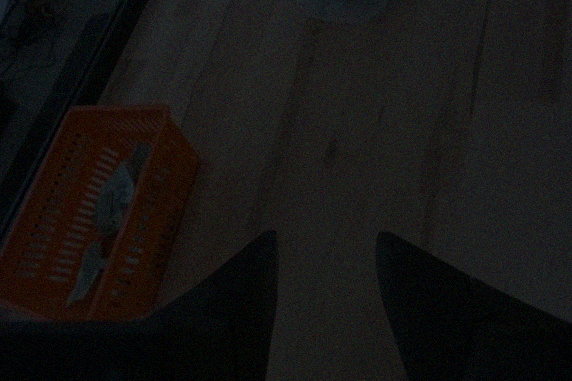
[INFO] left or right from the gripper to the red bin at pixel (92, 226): left
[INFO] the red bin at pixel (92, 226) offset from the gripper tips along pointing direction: 174 mm
